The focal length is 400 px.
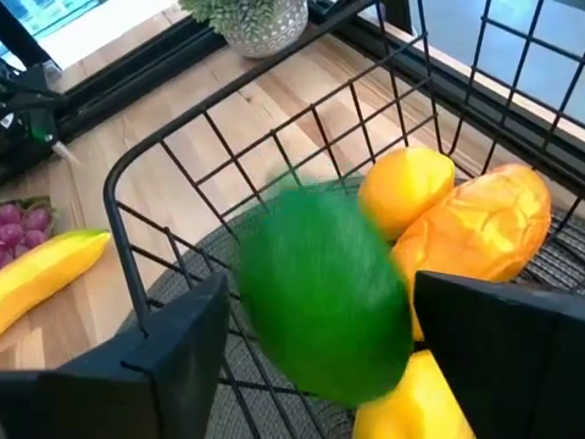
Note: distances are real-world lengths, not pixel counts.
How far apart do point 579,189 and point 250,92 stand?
29.1 cm

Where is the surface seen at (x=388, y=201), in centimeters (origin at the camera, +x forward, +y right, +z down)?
(22.5, 5.4, -1.0)

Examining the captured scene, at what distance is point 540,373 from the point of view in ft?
0.20

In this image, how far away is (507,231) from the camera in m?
0.19

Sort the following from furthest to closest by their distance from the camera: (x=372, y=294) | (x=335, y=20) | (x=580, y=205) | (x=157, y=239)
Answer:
(x=157, y=239)
(x=580, y=205)
(x=335, y=20)
(x=372, y=294)

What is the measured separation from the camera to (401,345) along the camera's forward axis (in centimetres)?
10.4

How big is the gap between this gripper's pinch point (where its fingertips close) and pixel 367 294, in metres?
0.02

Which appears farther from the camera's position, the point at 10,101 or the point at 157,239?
the point at 10,101

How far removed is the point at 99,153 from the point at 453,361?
42.5cm

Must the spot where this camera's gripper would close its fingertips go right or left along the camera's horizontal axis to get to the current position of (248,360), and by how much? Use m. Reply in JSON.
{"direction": "left", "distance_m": 0.037}

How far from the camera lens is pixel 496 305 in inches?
2.87

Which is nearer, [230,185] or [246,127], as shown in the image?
[230,185]

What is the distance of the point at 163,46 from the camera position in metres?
0.48

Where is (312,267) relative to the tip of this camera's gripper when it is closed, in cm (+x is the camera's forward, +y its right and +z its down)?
(-1.3, -0.4, -0.7)

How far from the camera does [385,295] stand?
99mm

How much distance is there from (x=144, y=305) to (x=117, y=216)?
0.05 metres

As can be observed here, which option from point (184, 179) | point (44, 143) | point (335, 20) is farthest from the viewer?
point (44, 143)

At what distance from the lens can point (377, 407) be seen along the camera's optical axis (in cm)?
16.9

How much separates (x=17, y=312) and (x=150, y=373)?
1.077 feet

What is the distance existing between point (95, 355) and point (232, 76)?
407 millimetres

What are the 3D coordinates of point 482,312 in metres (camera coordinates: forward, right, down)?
(0.075, 0.036, 0.018)

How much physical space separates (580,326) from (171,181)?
13.49 inches

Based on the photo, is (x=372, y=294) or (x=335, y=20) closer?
(x=372, y=294)

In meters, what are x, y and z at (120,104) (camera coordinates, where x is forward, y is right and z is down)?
(0.449, -0.198, -0.132)

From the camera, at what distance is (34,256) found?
1.015 ft

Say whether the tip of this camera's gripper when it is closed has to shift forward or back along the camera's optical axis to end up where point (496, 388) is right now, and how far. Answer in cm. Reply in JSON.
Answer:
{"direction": "back", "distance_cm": 3.8}

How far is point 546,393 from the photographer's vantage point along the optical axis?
6.0cm
